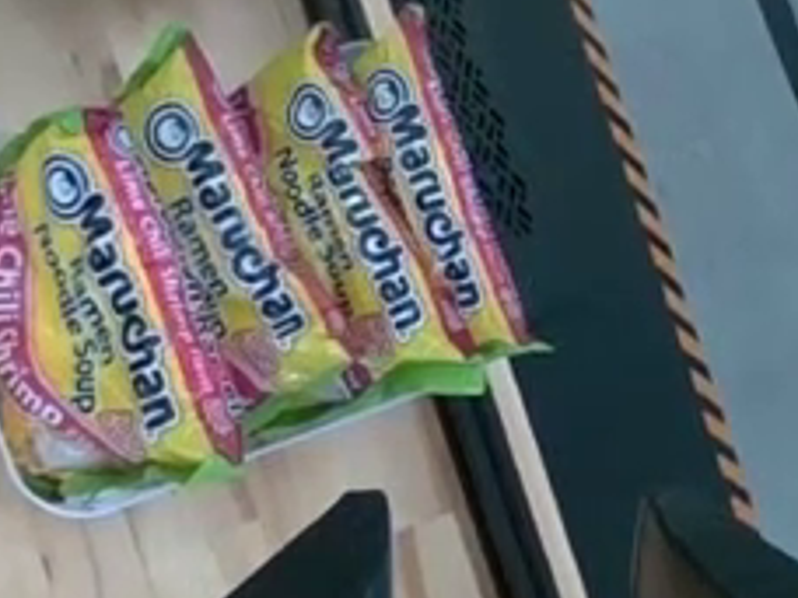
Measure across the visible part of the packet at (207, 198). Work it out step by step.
Physical size ≈ 13.0 cm
Edge pixels: (141, 65), (307, 397)
Size in the image = √((307 − 141)² + (397 − 65)²) = 371 px
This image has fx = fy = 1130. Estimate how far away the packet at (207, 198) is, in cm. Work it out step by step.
Depth = focal length × physical size ÷ size in the image = 1130 × 13.0 ÷ 371 = 39.6 cm
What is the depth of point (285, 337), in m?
0.390
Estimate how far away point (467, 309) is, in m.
0.415
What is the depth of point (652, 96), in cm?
169.5
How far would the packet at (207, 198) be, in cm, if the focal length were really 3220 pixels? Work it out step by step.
Depth = focal length × physical size ÷ size in the image = 3220 × 13.0 ÷ 371 = 112.8 cm
